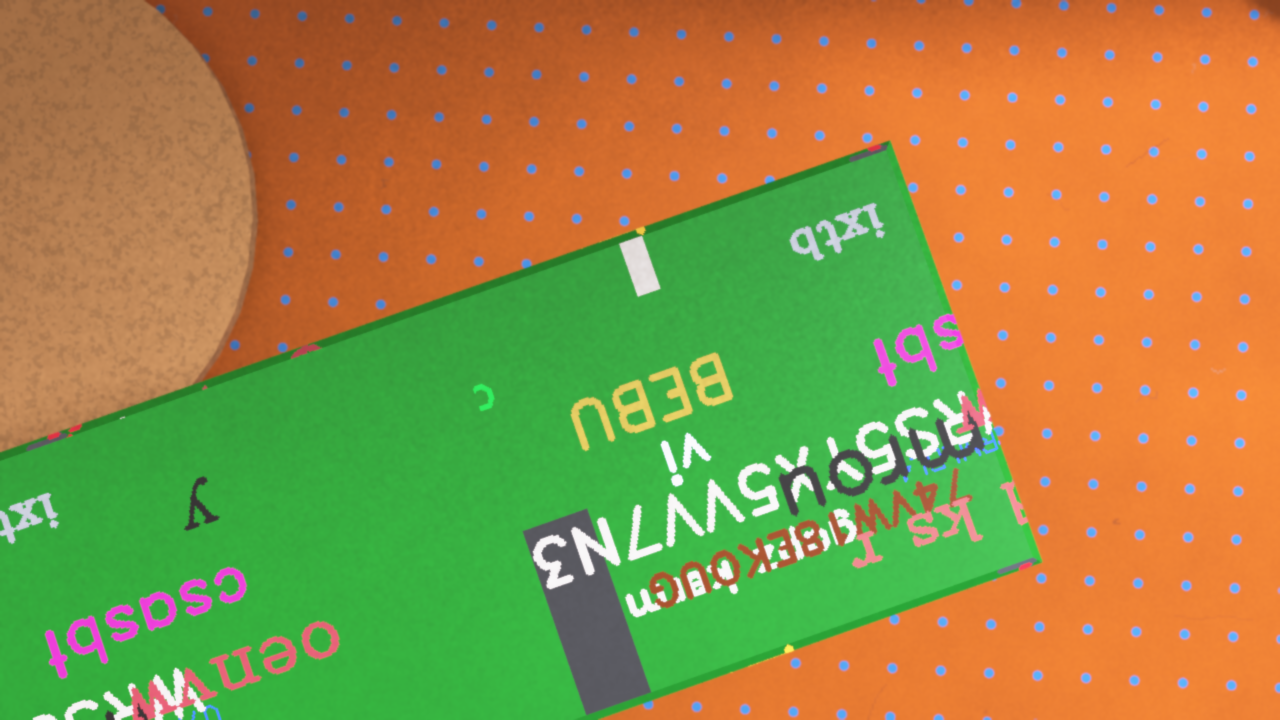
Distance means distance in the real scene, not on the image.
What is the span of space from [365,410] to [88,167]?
182 mm

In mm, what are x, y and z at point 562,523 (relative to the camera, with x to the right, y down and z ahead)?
(-6, 14, 134)

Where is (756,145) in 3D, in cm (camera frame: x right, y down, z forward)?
(2.2, -4.0, 29.8)

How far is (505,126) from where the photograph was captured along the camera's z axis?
0.298 meters

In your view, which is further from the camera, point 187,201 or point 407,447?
point 187,201

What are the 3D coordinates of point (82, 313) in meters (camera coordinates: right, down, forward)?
(-0.102, -0.008, 0.293)

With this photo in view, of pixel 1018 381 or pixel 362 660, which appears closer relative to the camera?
pixel 362 660

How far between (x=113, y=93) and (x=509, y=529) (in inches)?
7.59

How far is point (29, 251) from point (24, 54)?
0.119 feet

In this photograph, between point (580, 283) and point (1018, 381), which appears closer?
point (580, 283)

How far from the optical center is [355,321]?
29.7 centimetres

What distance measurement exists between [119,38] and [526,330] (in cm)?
19.1

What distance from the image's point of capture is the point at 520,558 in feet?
0.440

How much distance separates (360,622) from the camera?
0.134m

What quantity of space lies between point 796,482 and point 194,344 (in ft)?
0.607

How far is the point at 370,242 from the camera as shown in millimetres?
297

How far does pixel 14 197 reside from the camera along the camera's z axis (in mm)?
294

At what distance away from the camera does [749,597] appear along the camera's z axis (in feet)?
0.439

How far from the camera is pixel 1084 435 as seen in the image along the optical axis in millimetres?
295

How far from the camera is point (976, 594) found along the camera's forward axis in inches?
11.58

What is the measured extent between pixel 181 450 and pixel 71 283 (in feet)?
0.568
